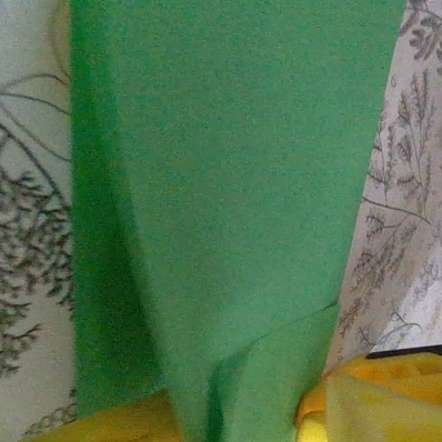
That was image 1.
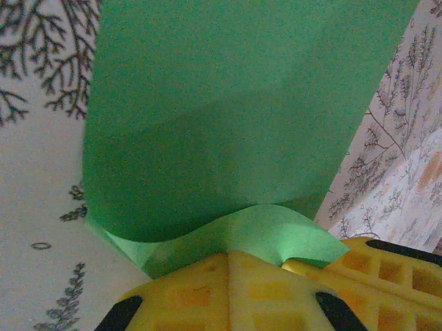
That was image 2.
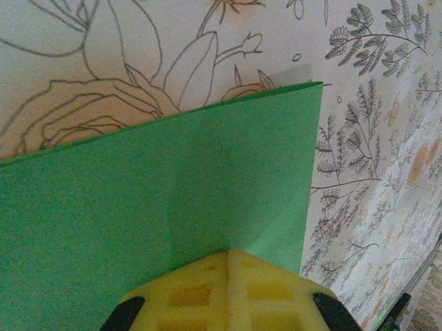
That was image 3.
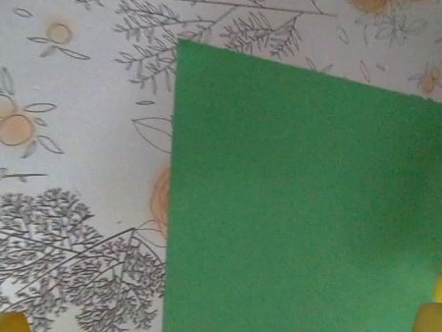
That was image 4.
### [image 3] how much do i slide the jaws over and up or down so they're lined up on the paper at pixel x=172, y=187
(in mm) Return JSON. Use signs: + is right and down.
{"right_mm": -15, "down_mm": -37}

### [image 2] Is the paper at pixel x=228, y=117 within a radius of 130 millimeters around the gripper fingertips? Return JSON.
{"answer": true}

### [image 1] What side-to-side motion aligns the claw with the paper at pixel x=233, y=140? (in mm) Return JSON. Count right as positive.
{"right_mm": -7}

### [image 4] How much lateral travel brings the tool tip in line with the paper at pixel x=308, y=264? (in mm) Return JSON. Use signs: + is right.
{"right_mm": 48}

